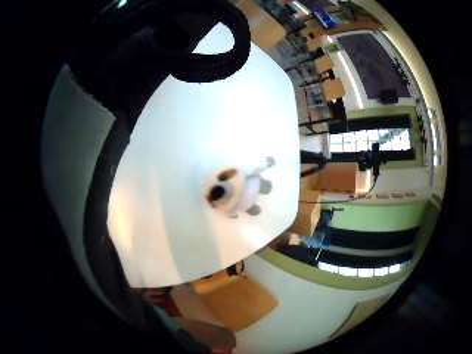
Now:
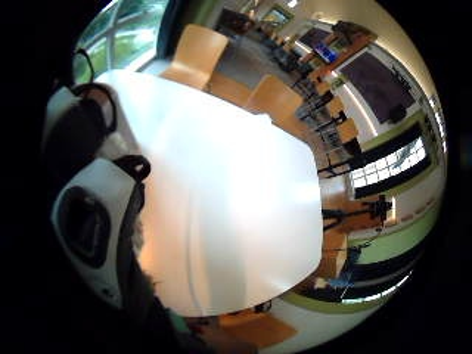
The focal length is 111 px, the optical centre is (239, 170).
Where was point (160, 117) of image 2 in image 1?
out of view
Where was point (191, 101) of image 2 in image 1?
out of view
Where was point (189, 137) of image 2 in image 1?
out of view
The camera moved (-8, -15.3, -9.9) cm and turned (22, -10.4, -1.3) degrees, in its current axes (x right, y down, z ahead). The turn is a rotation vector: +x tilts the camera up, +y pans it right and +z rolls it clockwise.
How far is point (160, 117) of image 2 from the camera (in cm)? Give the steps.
Same point in image 1: out of view, so can't triangulate
Depth by eye ≈ 22.6 cm
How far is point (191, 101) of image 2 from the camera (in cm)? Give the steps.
Same point in image 1: out of view, so can't triangulate
Depth by eye ≈ 28.0 cm
